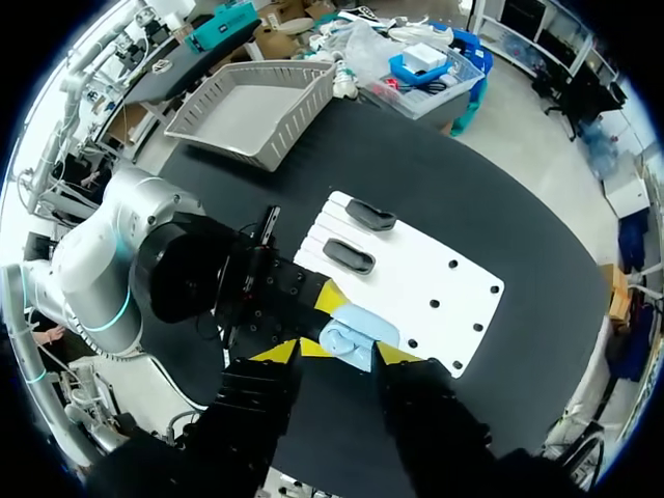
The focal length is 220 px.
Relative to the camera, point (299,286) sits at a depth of 0.156 metres.
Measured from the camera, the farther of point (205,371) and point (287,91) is point (287,91).
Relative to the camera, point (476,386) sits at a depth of 0.249 metres.
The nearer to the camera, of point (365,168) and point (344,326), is point (344,326).
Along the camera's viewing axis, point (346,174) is 0.323 metres out.
